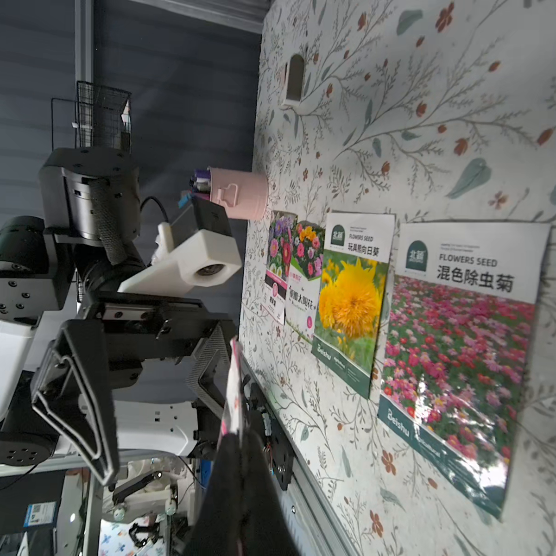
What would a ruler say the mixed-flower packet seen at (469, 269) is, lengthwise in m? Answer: around 0.168 meters
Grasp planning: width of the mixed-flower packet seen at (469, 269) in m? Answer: It measures about 0.110 meters.
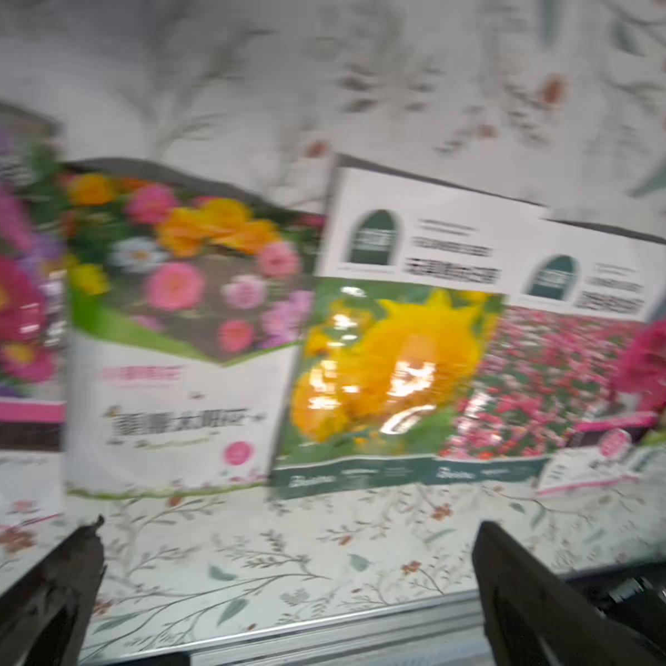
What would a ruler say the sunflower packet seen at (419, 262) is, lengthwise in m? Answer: around 0.175 meters
